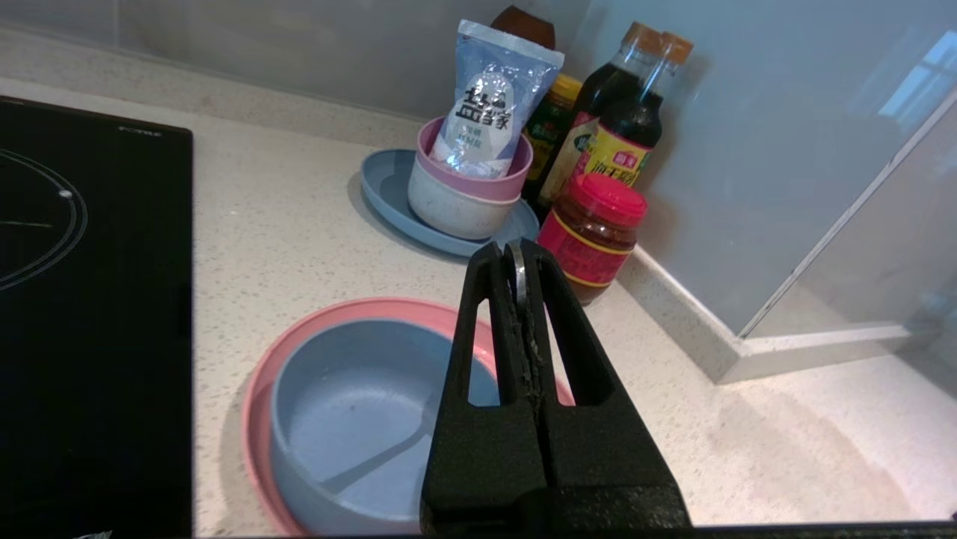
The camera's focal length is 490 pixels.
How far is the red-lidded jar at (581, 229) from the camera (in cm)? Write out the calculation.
Actual span ≈ 8.5 cm
Endpoints: (551, 209), (626, 259)
Span in the image = √((626 - 551)² + (259 - 209)²) = 90 px
Distance from the camera = focal length · actual span / span in the image = 490 · 8.5 / 90 = 46.3 cm
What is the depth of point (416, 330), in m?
0.29
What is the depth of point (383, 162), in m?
0.56
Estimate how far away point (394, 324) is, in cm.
28.5
